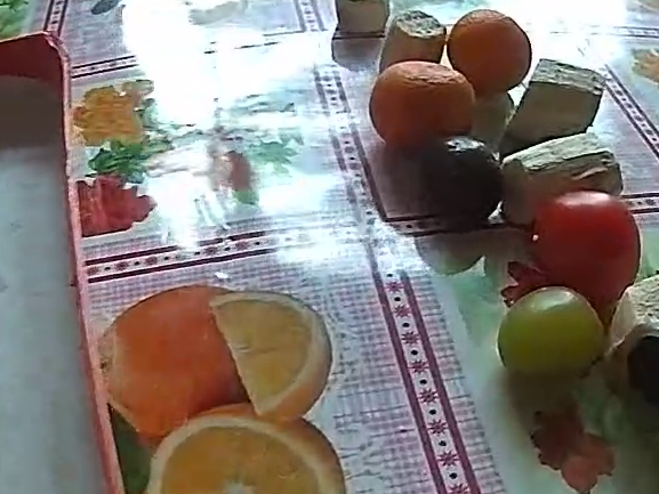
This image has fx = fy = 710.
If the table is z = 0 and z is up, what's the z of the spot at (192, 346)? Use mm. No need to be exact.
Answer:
0 millimetres.
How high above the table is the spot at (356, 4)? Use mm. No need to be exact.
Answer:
16 millimetres.
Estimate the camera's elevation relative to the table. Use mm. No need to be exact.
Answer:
157 millimetres.
